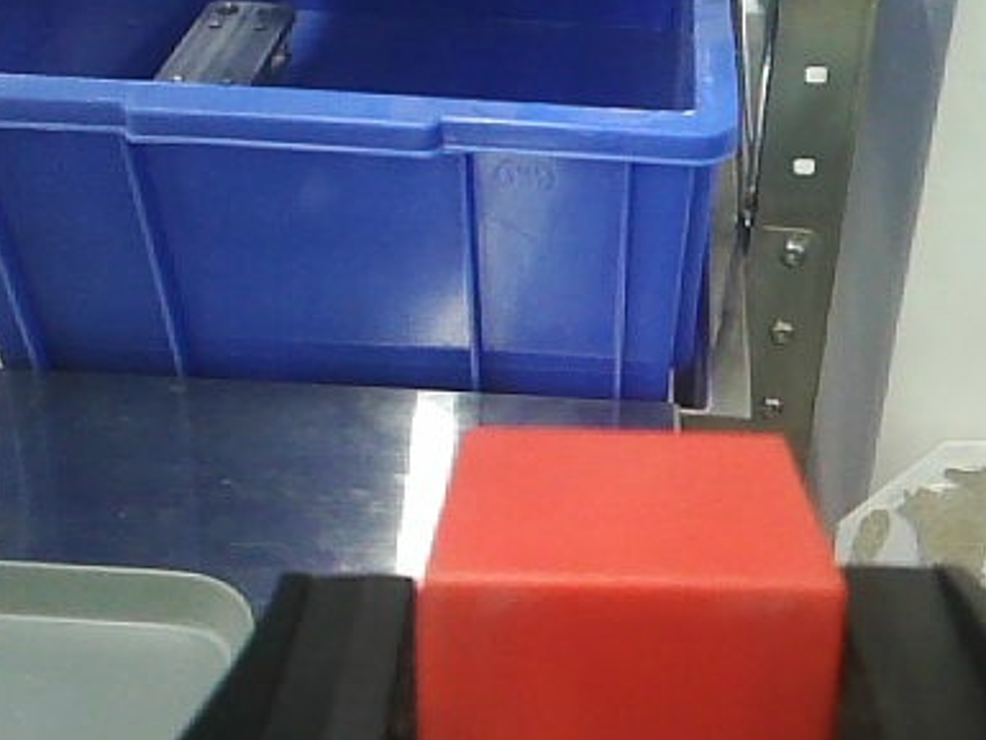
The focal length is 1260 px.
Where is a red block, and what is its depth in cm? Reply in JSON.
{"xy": [628, 610], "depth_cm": 10.0}
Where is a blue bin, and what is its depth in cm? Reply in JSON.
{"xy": [457, 201], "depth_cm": 48.8}
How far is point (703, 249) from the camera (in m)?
0.51
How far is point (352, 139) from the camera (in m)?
0.46
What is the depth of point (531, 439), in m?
0.13
